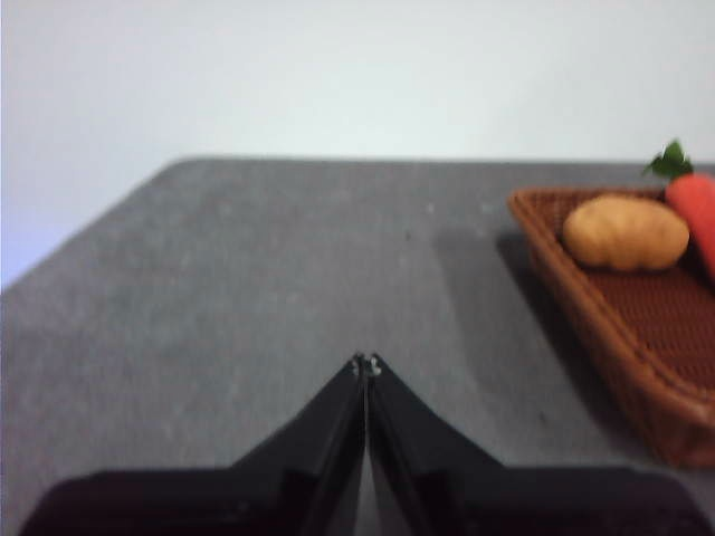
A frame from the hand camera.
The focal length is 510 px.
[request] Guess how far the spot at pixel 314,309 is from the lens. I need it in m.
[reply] 0.392 m
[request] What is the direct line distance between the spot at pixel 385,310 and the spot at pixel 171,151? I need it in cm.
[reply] 50.9 cm
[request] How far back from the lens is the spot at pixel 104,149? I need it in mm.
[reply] 751 mm
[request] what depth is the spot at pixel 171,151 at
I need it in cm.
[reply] 74.8 cm
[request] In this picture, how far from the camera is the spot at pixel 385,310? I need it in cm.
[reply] 39.2 cm
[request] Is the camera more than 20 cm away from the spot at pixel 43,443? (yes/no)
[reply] yes
